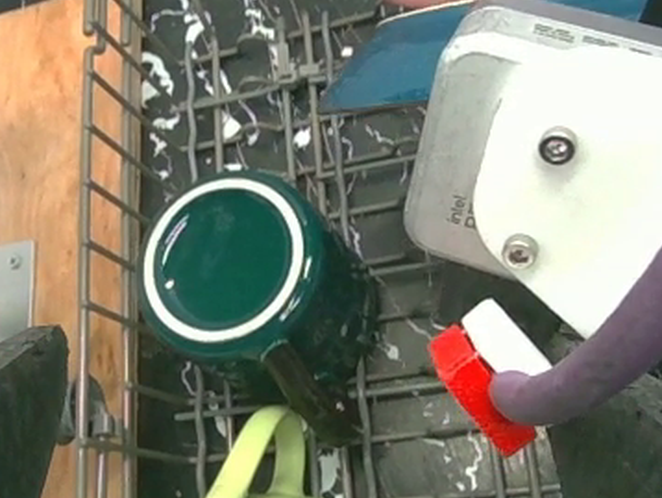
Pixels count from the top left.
If someone blew on the dish rack at (215, 67) from the side facing away from the middle of the photo, which way would it drift in the image, right or left? right
Laying a cloth over one half of the frame, right or left, which half leaves the part of the dish rack at (215, 67) covered? left
